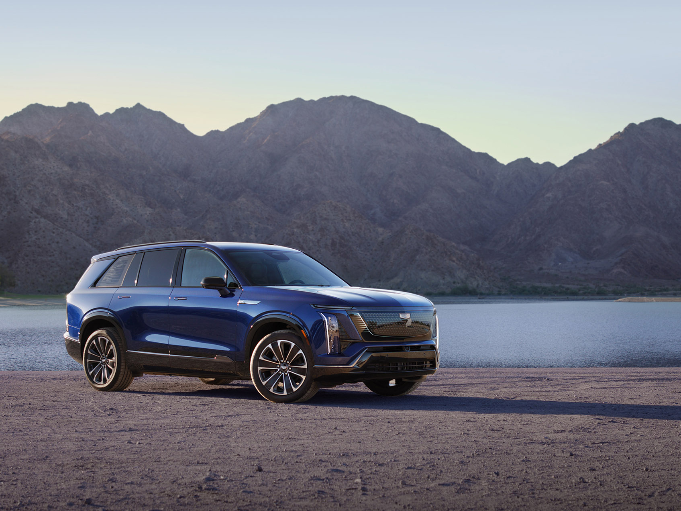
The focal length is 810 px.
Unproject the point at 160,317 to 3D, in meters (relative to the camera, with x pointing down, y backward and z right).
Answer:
(0.82, -10.59, -2.36)

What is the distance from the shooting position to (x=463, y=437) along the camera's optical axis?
24.4ft

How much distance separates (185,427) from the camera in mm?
8040

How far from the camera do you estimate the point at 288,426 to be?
8087 millimetres

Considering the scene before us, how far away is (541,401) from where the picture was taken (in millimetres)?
10285

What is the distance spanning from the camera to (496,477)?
5859 mm

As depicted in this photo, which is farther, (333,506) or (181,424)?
(181,424)

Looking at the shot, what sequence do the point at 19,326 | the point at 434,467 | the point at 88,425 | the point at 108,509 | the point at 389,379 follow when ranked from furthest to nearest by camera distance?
the point at 19,326 > the point at 389,379 > the point at 88,425 > the point at 434,467 > the point at 108,509

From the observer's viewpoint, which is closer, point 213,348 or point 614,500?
point 614,500

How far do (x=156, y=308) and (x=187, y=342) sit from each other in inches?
28.1

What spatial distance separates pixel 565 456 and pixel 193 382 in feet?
25.3

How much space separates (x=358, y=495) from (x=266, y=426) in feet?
9.24

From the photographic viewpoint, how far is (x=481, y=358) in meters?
24.2

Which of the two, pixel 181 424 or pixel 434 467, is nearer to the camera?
pixel 434 467

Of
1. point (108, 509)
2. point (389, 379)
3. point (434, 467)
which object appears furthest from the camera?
point (389, 379)

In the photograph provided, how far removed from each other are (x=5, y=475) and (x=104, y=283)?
6.05 meters

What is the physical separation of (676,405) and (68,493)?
7.49 meters

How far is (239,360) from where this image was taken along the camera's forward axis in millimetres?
9875

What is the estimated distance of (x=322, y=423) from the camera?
27.1 feet

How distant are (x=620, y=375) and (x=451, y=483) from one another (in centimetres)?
949

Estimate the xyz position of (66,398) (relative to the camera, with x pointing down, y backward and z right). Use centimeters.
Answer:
(187, -1052, -359)

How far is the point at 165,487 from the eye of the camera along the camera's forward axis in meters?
5.55

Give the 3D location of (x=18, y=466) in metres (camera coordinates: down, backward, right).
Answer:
(1.63, -6.20, -2.48)
